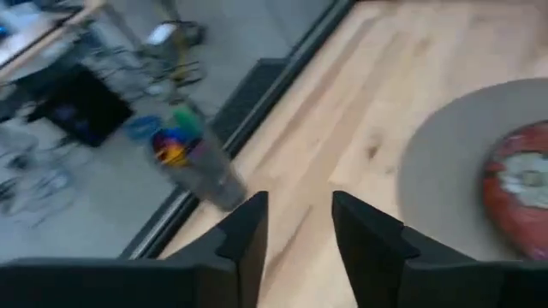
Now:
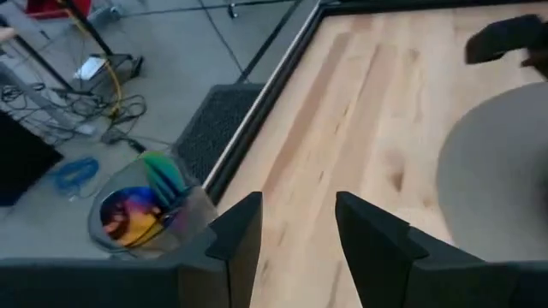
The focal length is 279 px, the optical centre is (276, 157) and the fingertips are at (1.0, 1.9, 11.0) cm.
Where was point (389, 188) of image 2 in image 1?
[364, 158]
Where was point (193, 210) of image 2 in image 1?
[208, 149]
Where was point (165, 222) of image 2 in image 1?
[188, 152]
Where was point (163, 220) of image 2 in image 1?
[187, 151]
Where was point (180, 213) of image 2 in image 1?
[197, 148]
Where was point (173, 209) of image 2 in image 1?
[194, 146]
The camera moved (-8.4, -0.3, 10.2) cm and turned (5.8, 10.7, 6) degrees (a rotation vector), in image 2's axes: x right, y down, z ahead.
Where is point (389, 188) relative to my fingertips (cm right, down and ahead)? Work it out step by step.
In image 1: (364, 158)
Lens distortion: small
With the camera's turn undone = (364, 158) rotated by (-5.8, -10.7, -6) degrees = (311, 180)
Disparity in x = 311 - 389 = -78 px
Pixels from centre = 311 - 276 = 35 px
Depth = (focal length · move right - pixels from centre · move ahead) / disparity = (279 · (-8.4) - 35 · 10.2) / (-78) = (-2343.6 - 357) / (-78) = -2700.6 / (-78) = 34.6 cm
Right of the camera = (x - centre x) · depth / focal length = (389 - 276) · 34.6 / 279 = 14.0 cm
Down from the camera = (y - centre y) · depth / focal length = (188 - 157) · 34.6 / 279 = 3.8 cm
From the fingertips = (right, down, depth) - fingertips = (14.0, 3.8, 34.6) - (1.0, 1.9, 11.0) = (13.0, 1.9, 23.6) cm
Is that point where the fingertips would close? no
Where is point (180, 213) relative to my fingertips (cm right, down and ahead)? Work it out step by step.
In image 1: (197, 148)
Lens distortion: small
With the camera's turn undone = (197, 148) rotated by (-5.8, -10.7, -6) degrees = (137, 189)
Disparity in x = 137 - 180 = -43 px
Pixels from centre = 137 - 276 = -139 px
Depth = (focal length · move right - pixels from centre · move ahead) / disparity = (279 · (-8.4) - (-139) · 10.2) / (-43) = (-2343.6 - (-1417.8)) / (-43) = -925.8 / (-43) = 21.5 cm
Right of the camera = (x - centre x) · depth / focal length = (180 - 276) · 21.5 / 279 = -7.4 cm
Down from the camera = (y - centre y) · depth / focal length = (213 - 157) · 21.5 / 279 = 4.3 cm
From the fingertips = (right, down, depth) - fingertips = (-7.4, 4.3, 21.5) - (1.0, 1.9, 11.0) = (-8.4, 2.4, 10.5) cm
Is that point where the fingertips would close? no
